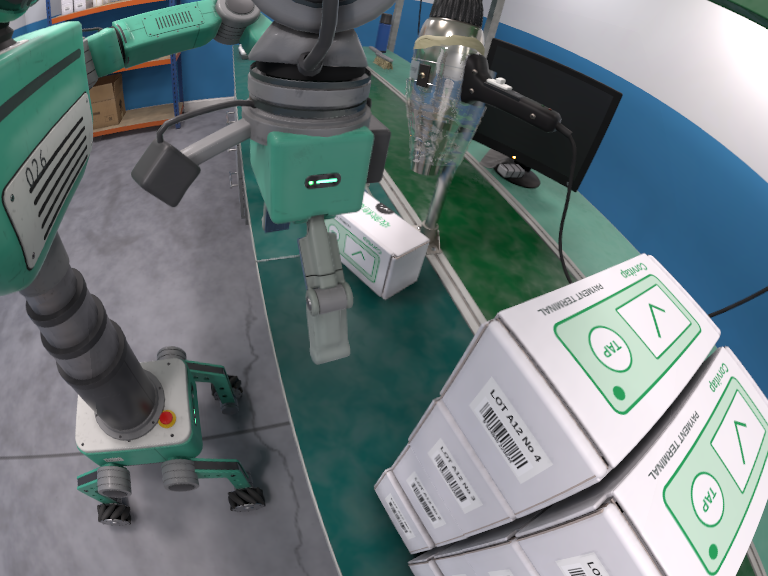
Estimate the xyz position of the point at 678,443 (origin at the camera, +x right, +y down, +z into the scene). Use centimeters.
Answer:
(15.4, 8.1, 14.3)

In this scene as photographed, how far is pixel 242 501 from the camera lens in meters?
0.892

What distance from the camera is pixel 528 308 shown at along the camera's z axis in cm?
19.2

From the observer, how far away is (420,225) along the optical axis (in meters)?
0.790

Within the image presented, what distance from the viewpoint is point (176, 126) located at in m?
2.498

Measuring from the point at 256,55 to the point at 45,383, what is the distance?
5.336 ft

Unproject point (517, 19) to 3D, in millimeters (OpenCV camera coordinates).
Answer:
(1120, -2252, 2471)

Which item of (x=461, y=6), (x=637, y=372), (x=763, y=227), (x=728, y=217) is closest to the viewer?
(x=637, y=372)

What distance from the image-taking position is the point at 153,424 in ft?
2.338

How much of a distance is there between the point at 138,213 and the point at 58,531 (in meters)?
1.638

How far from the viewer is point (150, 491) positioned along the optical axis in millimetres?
914

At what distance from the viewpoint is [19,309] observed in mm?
1192

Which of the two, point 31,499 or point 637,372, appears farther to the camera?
point 31,499

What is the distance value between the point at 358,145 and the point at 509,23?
3.431m

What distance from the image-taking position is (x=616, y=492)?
12.4 centimetres

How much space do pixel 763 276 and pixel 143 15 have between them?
2563 mm

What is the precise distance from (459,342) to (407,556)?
1.117 ft

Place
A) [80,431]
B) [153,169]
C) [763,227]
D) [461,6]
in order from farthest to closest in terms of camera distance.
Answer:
[763,227] > [80,431] > [461,6] > [153,169]

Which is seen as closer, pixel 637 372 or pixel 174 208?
pixel 637 372

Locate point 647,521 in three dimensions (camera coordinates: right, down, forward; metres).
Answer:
(0.115, 0.102, 0.114)

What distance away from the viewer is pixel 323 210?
7.68 inches

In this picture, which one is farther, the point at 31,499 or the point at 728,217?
the point at 728,217

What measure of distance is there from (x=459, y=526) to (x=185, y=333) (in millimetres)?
1383
